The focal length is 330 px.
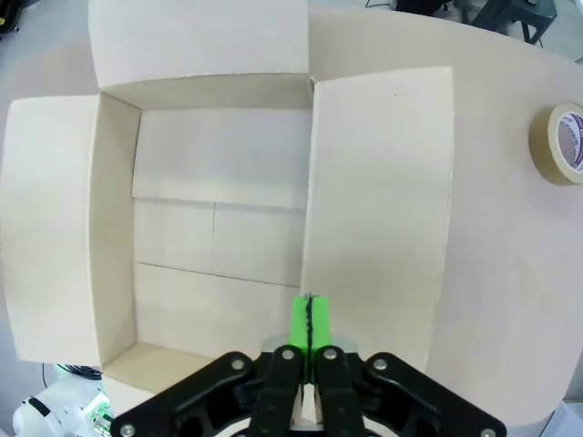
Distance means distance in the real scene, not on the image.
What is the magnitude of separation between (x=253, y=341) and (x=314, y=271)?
17.7cm

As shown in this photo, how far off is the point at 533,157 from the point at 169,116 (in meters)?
0.49

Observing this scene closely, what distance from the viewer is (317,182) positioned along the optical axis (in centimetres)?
29.2

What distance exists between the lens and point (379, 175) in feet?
0.89

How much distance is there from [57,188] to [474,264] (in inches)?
20.08

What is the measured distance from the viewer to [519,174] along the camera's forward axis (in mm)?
363

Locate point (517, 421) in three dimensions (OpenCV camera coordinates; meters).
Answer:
(0.366, 0.322, 0.383)

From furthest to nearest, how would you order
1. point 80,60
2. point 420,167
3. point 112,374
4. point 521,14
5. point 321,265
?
1. point 521,14
2. point 80,60
3. point 112,374
4. point 321,265
5. point 420,167

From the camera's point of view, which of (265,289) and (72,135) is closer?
(72,135)

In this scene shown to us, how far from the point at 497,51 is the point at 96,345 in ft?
2.17

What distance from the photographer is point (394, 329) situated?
10.81 inches

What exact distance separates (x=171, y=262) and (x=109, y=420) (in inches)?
20.87

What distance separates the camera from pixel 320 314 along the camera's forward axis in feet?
0.42

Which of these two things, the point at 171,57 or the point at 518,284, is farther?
the point at 518,284

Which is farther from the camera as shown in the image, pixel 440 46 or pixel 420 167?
pixel 440 46

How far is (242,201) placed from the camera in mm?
400

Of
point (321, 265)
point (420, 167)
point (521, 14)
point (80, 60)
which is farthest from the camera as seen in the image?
point (521, 14)

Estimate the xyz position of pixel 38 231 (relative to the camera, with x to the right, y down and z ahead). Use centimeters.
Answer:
(-28.9, 0.6, 28.9)

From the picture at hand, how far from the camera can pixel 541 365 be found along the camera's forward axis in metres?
0.37

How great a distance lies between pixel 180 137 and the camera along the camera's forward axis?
40.2 centimetres

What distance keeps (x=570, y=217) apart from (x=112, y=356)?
26.38 inches

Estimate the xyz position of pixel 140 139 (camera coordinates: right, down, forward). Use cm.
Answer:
(-21.4, -11.9, 40.8)

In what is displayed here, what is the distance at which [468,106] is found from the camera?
36.4cm
